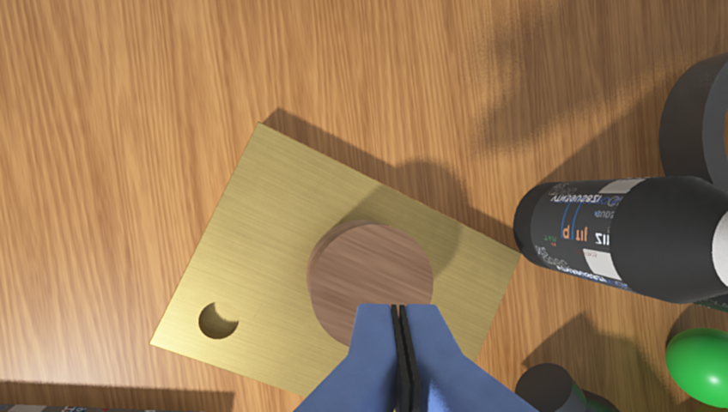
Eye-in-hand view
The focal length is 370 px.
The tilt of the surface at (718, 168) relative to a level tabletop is 0°.
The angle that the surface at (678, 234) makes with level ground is 60°.
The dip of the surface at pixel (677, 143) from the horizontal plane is 90°.
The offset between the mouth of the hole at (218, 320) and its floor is 0.008 metres.
